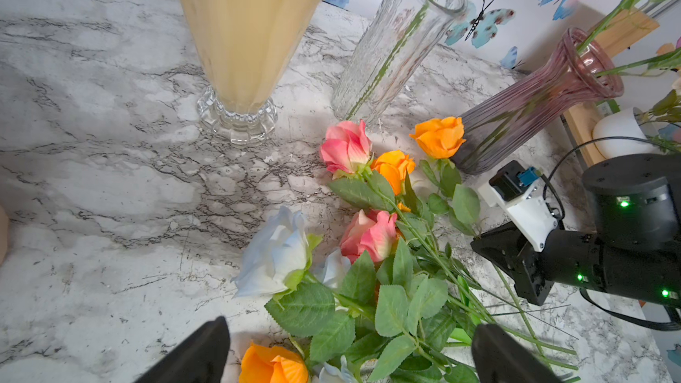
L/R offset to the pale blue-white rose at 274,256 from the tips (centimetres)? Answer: left by 5.5 cm
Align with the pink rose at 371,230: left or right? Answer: right
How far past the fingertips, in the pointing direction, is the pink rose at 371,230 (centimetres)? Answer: 15.5 cm
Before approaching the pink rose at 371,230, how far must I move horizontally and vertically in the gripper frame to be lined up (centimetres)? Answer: right by 2.2 cm, down by 6.9 cm
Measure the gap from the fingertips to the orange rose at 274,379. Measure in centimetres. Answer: 16.5 cm
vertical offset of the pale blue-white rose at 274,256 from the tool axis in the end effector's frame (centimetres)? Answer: down by 4.3 cm
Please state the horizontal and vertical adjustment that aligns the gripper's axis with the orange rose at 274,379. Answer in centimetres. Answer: left by 6.1 cm, down by 14.0 cm
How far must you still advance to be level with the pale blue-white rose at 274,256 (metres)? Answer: 0.088 m
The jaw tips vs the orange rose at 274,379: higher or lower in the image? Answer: higher
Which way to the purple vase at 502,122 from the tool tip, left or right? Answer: right
